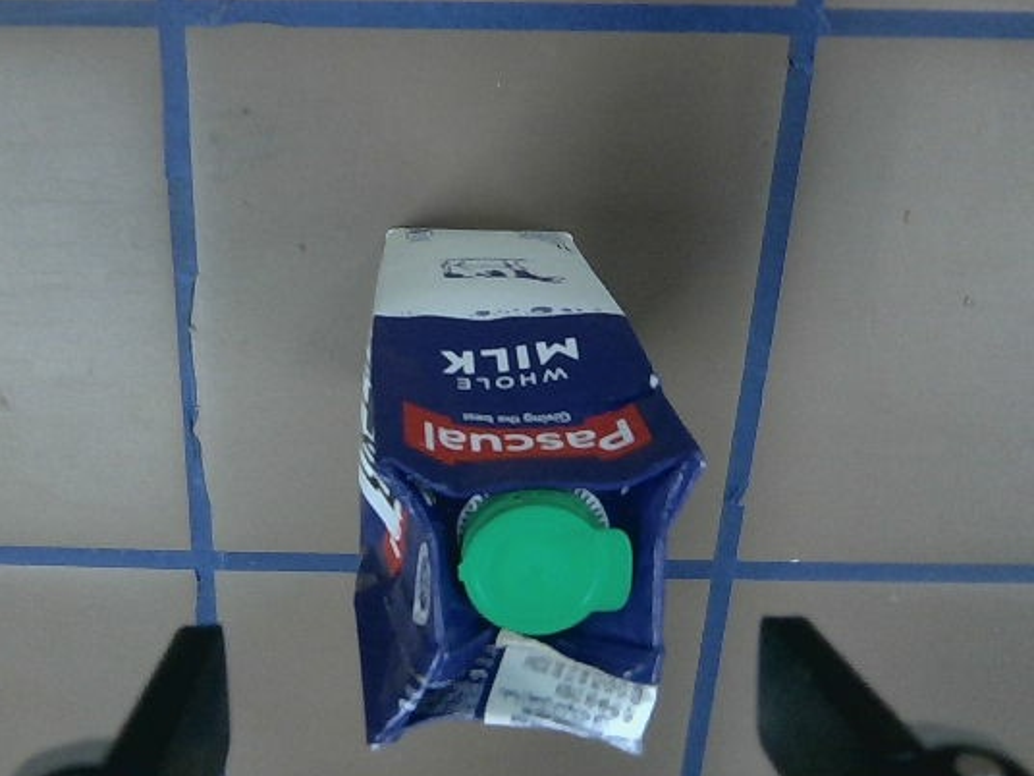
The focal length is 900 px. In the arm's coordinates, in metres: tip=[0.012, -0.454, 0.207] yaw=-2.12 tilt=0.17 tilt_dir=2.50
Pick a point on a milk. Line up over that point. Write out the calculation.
Milk: at (514, 531)
Going straight down, the gripper lands at: (479, 561)
Offset right in the image ≈ 0.007 m
Offset up in the image ≈ 0.007 m
Image right, in the arm's axes = (cos(yaw), sin(yaw)) = (cos(-2.12), sin(-2.12)) = (-0.522, -0.853)
Image up, in the arm's axes = (-sin(yaw), cos(yaw)) = (0.853, -0.522)
Move = offset right * image right + offset up * image up = 0.007 * (-0.522, -0.853) + 0.007 * (0.853, -0.522) = (0.002, -0.010) m
New position = tip + move = (0.012, -0.454) + (0.002, -0.010) = (0.014, -0.464) m
Length of the move = sqrt(0.002^2 + (-0.010)^2) = 0.010 m
Lined up before moving (within 0.02 m)? 0.010 < 0.02, so yes
